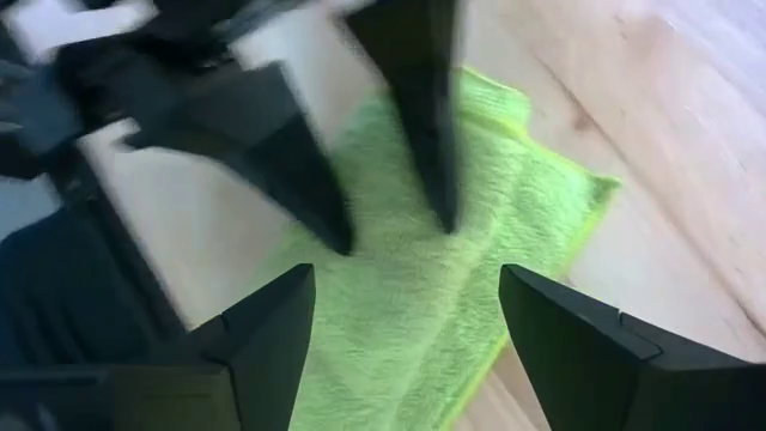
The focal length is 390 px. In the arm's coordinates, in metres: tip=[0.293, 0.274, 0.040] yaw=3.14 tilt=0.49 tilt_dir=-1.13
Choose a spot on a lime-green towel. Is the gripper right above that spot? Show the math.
Lime-green towel: at (444, 299)
Spot straight below the gripper: (436, 271)
Offset right in the picture: about 0.003 m
Offset up in the picture: about -0.011 m
Picture right, in the arm's axes = (cos(yaw), sin(yaw)) = (cos(3.14), sin(3.14)) = (-1.000, 0.002)
Picture up, in the arm's axes = (-sin(yaw), cos(yaw)) = (-0.002, -1.000)
Move = offset right * picture right + offset up * picture up = 0.003 * (-1.000, 0.002) + (-0.011) * (-0.002, -1.000) = (-0.003, 0.011) m
New position = tip + move = (0.293, 0.274) + (-0.003, 0.011) = (0.290, 0.285) m
Distance to move = sqrt((-0.003)^2 + 0.011^2) = 0.011 m
Lined up (within 0.02 m)? 0.011 < 0.02, so yes
